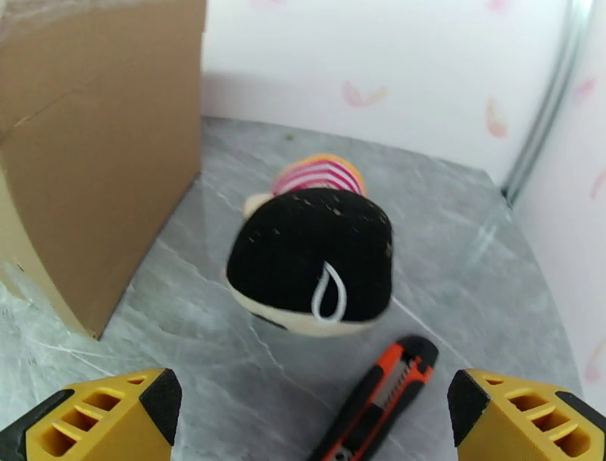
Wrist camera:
The camera sees pixel (266,289) at a depth of 0.167 meters.
Of the pair pixel (377,295) and pixel (469,54), the one farther out is pixel (469,54).
Pixel (230,361) sits 0.198 meters from the camera.
Looking through the camera, pixel (495,86) is about 0.395 meters away.
Judging by eye, pixel (251,416) is 0.172 meters from the camera.
The distance from the camera to pixel (257,149) is 0.403 meters.
